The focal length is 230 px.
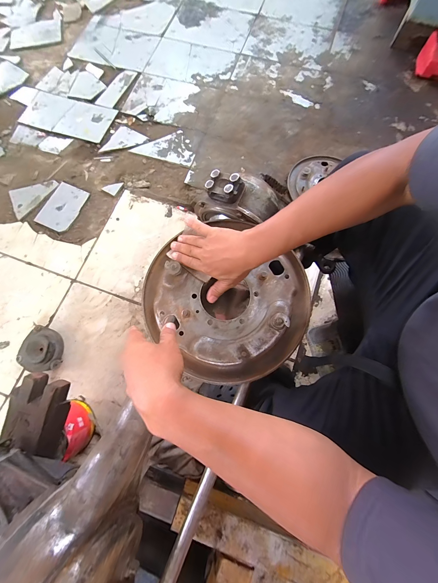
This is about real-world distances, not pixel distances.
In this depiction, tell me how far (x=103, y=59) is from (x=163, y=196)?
795 mm

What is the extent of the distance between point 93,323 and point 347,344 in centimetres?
75.6

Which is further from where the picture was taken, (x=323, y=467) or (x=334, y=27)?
(x=334, y=27)

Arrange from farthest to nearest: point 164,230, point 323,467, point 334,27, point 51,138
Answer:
point 334,27 → point 51,138 → point 164,230 → point 323,467

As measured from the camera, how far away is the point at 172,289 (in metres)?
0.44

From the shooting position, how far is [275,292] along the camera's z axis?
428mm

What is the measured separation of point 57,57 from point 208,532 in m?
1.89

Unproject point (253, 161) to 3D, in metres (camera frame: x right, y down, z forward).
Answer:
(0.134, -0.509, 0.912)

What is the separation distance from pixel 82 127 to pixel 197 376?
1.14 m

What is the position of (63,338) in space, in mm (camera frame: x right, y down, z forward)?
(-507, 154, 764)

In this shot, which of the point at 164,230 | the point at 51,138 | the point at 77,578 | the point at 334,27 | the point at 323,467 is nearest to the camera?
the point at 323,467

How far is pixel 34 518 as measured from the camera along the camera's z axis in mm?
335

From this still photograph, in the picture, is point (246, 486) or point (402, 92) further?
point (402, 92)

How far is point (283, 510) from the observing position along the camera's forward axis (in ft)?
0.70

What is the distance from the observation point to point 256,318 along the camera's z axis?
1.381 feet

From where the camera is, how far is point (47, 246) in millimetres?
852

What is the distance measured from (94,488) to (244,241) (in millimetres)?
444

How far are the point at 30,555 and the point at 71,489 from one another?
0.234 ft

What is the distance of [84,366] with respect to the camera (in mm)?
743

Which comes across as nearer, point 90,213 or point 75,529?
point 75,529

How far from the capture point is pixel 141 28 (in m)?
1.14

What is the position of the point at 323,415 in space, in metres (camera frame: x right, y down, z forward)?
(0.141, 0.167, 0.316)

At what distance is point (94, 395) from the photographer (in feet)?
2.36
